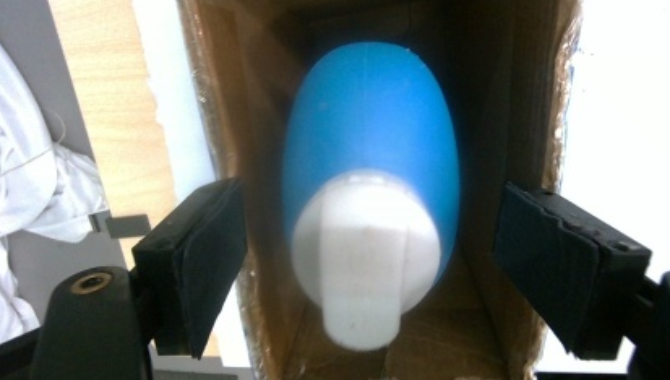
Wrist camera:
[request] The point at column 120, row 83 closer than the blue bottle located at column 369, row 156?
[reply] No.
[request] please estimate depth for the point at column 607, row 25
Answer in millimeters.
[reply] 221 millimeters.
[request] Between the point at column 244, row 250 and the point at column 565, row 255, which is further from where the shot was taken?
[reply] The point at column 244, row 250.
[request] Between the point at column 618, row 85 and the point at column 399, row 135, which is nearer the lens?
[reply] The point at column 399, row 135.
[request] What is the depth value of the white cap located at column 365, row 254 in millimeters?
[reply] 72 millimeters.
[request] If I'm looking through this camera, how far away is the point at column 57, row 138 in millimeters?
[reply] 1028 millimeters.
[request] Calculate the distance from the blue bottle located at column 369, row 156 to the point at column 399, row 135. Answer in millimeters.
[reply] 11 millimeters.
